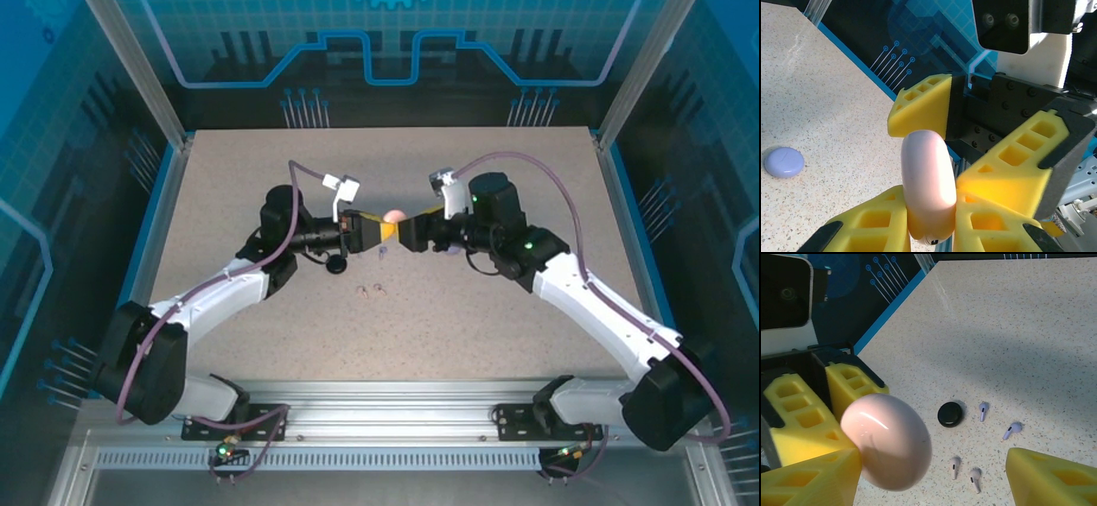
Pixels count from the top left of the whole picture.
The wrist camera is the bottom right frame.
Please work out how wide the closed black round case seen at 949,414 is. 4.7 cm
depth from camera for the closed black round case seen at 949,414 37.4 cm
